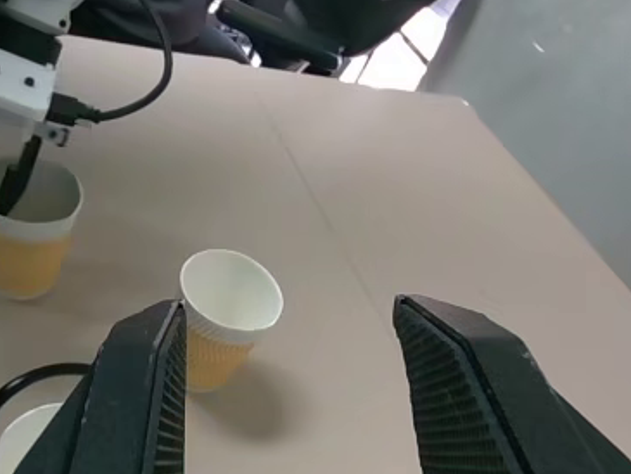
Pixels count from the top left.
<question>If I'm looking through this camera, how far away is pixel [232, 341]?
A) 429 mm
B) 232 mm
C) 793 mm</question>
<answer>A</answer>
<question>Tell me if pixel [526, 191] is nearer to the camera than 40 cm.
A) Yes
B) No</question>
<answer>B</answer>
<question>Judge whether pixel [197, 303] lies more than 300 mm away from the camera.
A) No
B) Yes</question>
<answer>B</answer>
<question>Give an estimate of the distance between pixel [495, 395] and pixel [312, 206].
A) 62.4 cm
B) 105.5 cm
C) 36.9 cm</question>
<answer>A</answer>
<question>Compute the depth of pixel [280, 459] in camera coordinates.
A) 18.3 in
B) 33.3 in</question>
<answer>A</answer>
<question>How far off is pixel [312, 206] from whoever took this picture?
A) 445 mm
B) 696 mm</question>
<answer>B</answer>
